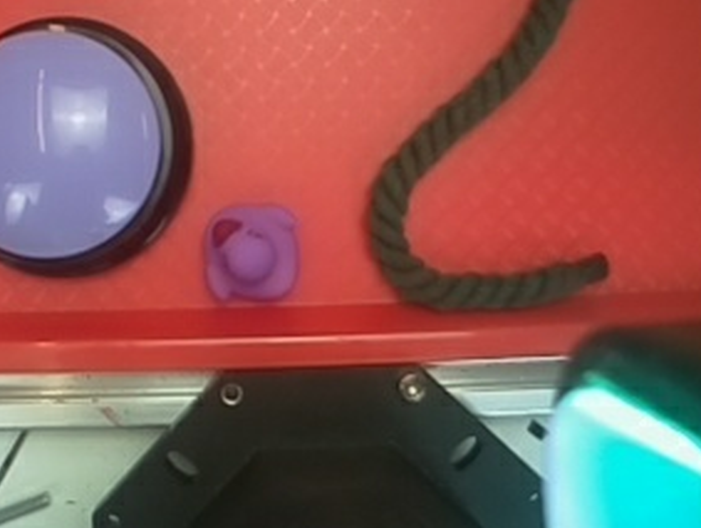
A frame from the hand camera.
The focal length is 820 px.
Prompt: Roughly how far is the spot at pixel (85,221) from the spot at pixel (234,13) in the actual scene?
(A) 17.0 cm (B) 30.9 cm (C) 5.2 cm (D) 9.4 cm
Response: D

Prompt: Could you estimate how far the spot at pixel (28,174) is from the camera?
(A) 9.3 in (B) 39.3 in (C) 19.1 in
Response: A

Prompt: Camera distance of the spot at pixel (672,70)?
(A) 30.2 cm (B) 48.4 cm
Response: A

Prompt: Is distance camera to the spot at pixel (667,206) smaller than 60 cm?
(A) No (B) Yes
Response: B

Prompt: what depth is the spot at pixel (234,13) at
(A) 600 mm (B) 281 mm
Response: B

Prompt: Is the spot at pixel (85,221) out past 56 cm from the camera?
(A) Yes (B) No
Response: B

